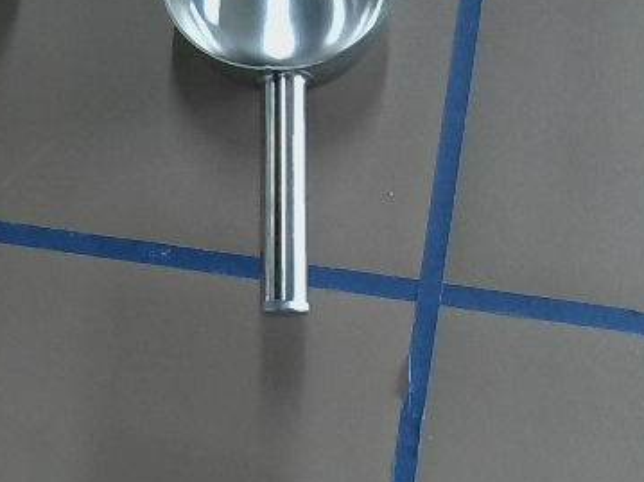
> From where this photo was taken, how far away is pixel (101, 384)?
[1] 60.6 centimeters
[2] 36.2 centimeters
[2] 36.2 centimeters
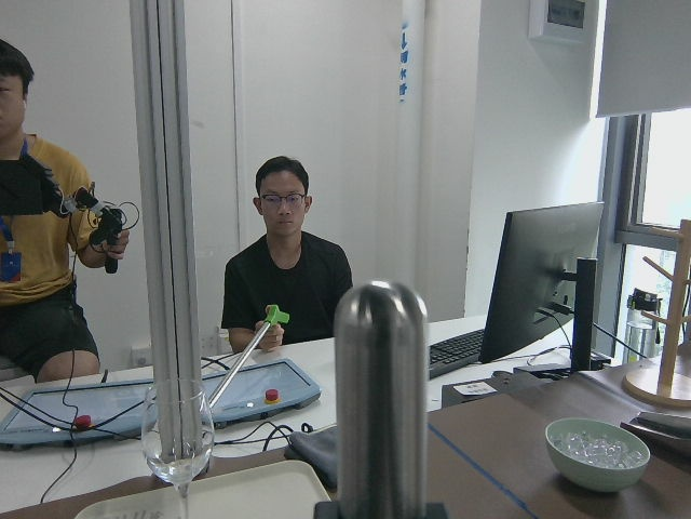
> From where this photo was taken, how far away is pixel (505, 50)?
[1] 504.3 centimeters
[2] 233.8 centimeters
[2] 233.8 centimeters
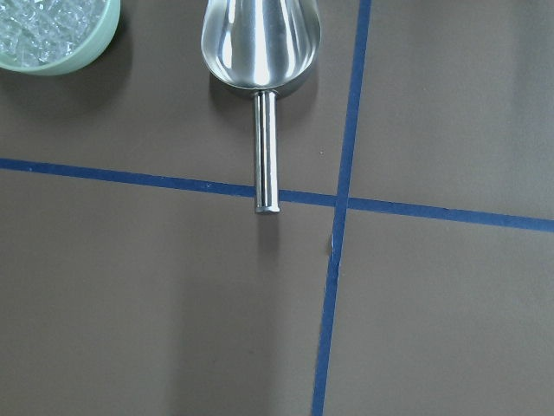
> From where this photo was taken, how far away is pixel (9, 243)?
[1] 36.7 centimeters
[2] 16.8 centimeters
[1] 36.7 centimeters
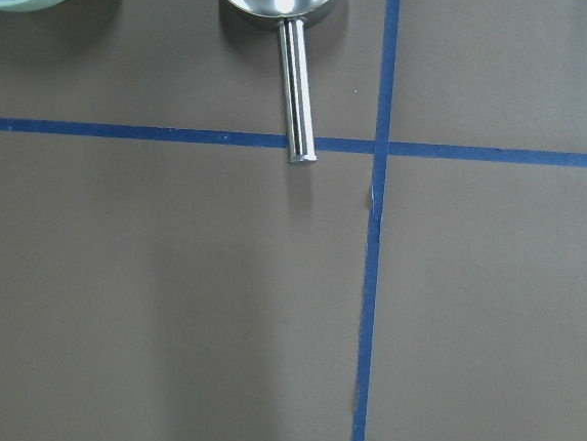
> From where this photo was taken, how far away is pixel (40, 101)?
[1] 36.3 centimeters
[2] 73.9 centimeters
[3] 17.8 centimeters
[1] 36.3 centimeters
